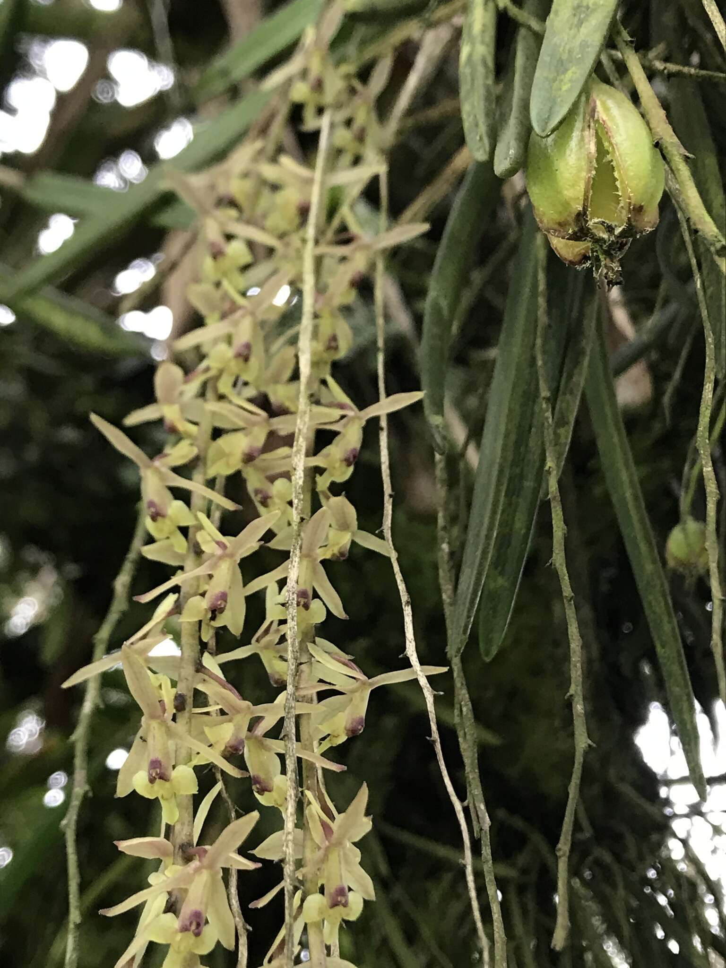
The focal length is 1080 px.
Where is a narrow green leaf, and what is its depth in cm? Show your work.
Location: (643, 552)
Edges: (600, 327), (704, 796)
Apparent size = √((704 − 600)² + (796 − 327)²) = 480 px
Actual size ≈ 8.2 cm
Depth = focal length × actual size / apparent size = 1080 × 8.2 / 480 = 18.4 cm
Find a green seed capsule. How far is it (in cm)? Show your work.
Location: (596, 179)
Edges: (589, 264), (604, 84)
Apparent size = √((604 − 589)² + (264 − 84)²) = 181 px
Actual size ≈ 2.5 cm
Depth = focal length × actual size / apparent size = 1080 × 2.5 / 181 = 14.9 cm
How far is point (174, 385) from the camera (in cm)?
20.0
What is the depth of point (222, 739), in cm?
15.5
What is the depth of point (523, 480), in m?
0.185
